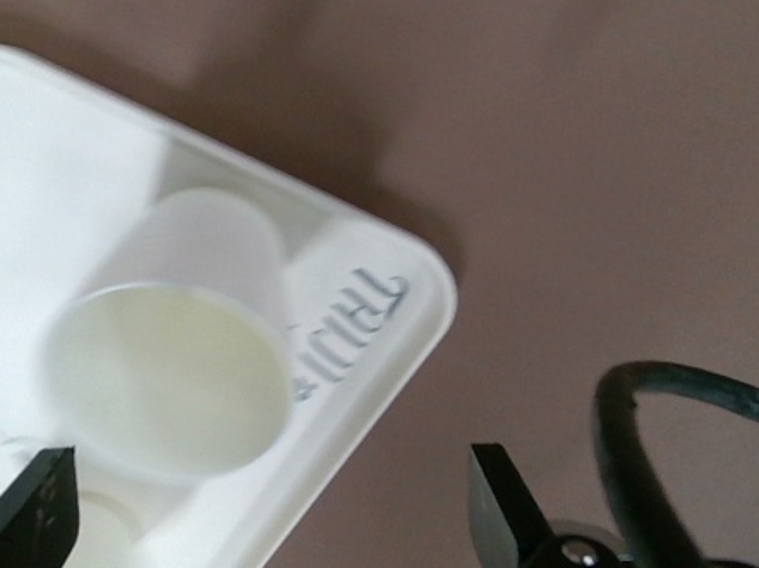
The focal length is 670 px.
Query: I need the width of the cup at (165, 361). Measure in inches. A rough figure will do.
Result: 3 in.
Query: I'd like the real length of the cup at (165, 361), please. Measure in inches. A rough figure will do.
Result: 4 in.
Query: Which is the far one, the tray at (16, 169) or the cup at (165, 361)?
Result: The tray.
